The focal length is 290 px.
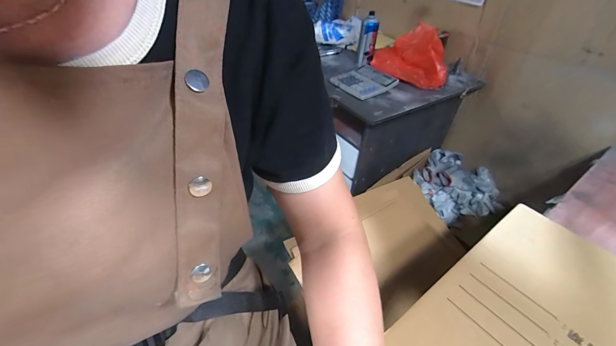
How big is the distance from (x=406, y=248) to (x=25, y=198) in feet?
3.36

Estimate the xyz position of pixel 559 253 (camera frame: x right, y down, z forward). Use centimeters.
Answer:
(45.5, 14.5, 52.1)

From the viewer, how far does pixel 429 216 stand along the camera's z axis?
105.4 centimetres

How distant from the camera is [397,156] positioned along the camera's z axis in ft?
3.79

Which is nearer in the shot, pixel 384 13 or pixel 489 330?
pixel 489 330

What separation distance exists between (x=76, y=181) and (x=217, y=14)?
0.421 ft

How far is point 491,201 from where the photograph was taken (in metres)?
1.20

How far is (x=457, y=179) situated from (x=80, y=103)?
136.3 centimetres

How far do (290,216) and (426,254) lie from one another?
78.6 centimetres

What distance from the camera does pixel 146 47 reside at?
0.16m

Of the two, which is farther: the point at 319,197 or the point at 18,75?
the point at 319,197

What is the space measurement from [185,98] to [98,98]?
43 mm

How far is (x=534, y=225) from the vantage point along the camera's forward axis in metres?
0.57

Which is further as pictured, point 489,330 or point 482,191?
point 482,191

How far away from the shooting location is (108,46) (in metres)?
0.14

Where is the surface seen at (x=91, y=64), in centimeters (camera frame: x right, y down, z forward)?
(-10.7, -5.3, 14.2)

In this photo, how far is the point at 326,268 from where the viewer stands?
0.925 ft

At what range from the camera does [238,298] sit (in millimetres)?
334

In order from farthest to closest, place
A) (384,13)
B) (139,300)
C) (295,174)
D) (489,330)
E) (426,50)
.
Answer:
(384,13), (426,50), (489,330), (295,174), (139,300)

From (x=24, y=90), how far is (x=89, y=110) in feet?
0.08

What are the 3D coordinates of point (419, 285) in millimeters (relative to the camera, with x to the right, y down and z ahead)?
(348, 353, 902)

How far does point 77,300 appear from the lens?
168 millimetres

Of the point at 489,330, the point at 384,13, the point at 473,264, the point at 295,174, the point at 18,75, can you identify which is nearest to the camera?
the point at 18,75
